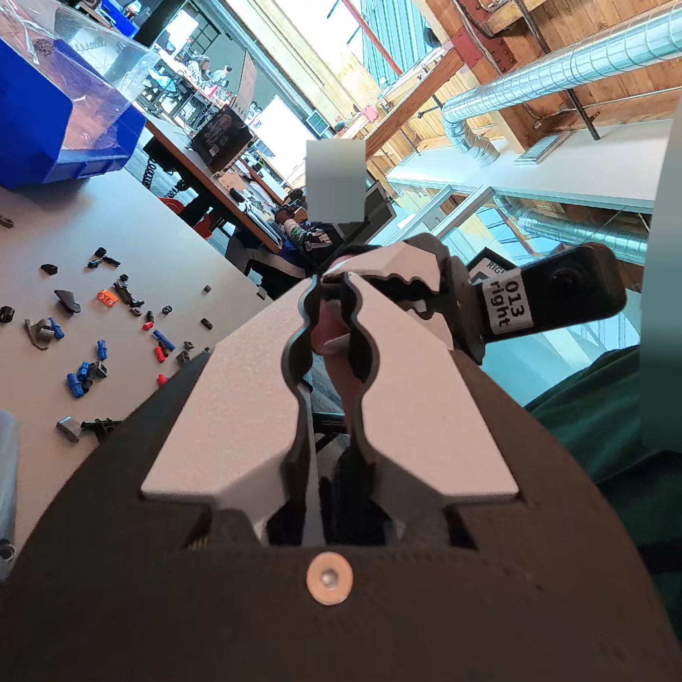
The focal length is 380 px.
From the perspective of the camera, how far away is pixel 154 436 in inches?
2.88

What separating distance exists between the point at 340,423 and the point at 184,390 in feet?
1.585

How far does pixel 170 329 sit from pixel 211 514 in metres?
0.341

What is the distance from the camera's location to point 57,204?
36.3 cm

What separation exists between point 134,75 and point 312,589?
57.6 centimetres

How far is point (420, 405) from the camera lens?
0.081 metres

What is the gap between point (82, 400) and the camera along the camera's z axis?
0.235 meters

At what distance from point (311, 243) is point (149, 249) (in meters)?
1.631

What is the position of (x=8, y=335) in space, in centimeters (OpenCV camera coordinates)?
(-20.3, -0.4, 22.5)

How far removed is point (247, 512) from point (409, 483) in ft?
0.097

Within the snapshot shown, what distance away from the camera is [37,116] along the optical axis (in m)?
0.287

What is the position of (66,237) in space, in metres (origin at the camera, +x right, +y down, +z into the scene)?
(-0.254, -0.096, 0.336)

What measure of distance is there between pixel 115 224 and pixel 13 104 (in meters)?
0.158

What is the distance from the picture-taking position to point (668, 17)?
1675 mm

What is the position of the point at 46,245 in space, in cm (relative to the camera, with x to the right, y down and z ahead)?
(-25.1, -8.2, 30.9)

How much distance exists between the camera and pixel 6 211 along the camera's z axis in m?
0.298

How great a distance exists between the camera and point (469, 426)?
3.01 inches

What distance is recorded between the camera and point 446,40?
3554mm
